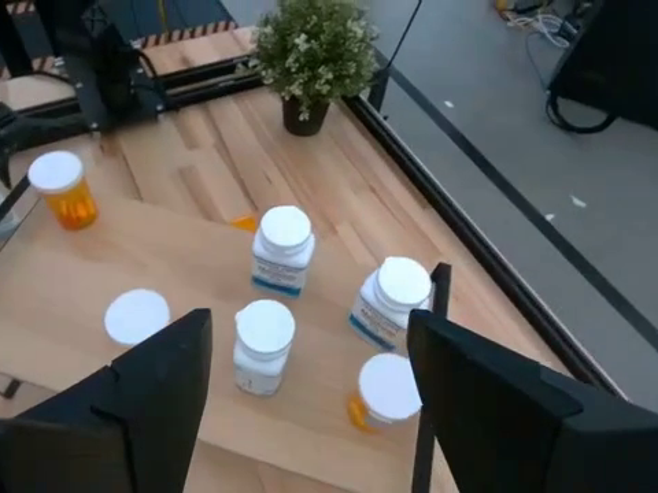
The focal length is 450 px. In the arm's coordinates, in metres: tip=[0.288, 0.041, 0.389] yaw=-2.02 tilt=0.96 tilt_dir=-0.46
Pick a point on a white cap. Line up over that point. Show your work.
White cap: pixel (137, 312)
Where the gripper would land: (281, 473)
Offset right in the picture ~ -0.104 m
Offset up in the picture ~ 0.094 m
Picture right, in the arm's axes = (cos(yaw), sin(yaw)) = (cos(-2.02), sin(-2.02)) = (-0.434, -0.901)
Picture up, in the arm's axes = (-sin(yaw), cos(yaw)) = (0.901, -0.434)
Move = offset right * picture right + offset up * picture up = -0.104 * (-0.434, -0.901) + 0.094 * (0.901, -0.434) = (0.130, 0.053) m
Target = tip + move = (0.288, 0.041) + (0.130, 0.053) = (0.418, 0.094) m
Distance to move = sqrt(0.130**2 + 0.053**2) = 0.140 m
Already lined up (within 0.02 m)? 0.140 >= 0.02, so no
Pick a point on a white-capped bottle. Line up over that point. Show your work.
White-capped bottle: pixel (396, 286)
Where the gripper would land: (281, 473)
Offset right in the picture ~ 0.081 m
Offset up in the picture ~ 0.112 m
Picture right, in the arm's axes = (cos(yaw), sin(yaw)) = (cos(-2.02), sin(-2.02)) = (-0.434, -0.901)
Picture up, in the arm's axes = (-sin(yaw), cos(yaw)) = (0.901, -0.434)
Move = offset right * picture right + offset up * picture up = 0.081 * (-0.434, -0.901) + 0.112 * (0.901, -0.434) = (0.066, -0.122) m
Target = tip + move = (0.288, 0.041) + (0.066, -0.122) = (0.354, -0.081) m
Distance to move = sqrt(0.066**2 + (-0.122)**2) = 0.139 m
Already lined up (within 0.02 m)? 0.139 >= 0.02, so no
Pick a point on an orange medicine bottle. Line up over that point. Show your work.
Orange medicine bottle: pixel (55, 173)
Where the gripper would land: (281, 473)
Offset right in the picture ~ -0.198 m
Offset up in the picture ~ 0.224 m
Picture right, in the arm's axes = (cos(yaw), sin(yaw)) = (cos(-2.02), sin(-2.02)) = (-0.434, -0.901)
Picture up, in the arm's axes = (-sin(yaw), cos(yaw)) = (0.901, -0.434)
Move = offset right * picture right + offset up * picture up = -0.198 * (-0.434, -0.901) + 0.224 * (0.901, -0.434) = (0.288, 0.081) m
Target = tip + move = (0.288, 0.041) + (0.288, 0.081) = (0.576, 0.122) m
Distance to move = sqrt(0.288**2 + 0.081**2) = 0.299 m
Already lined up (within 0.02 m)? 0.299 >= 0.02, so no
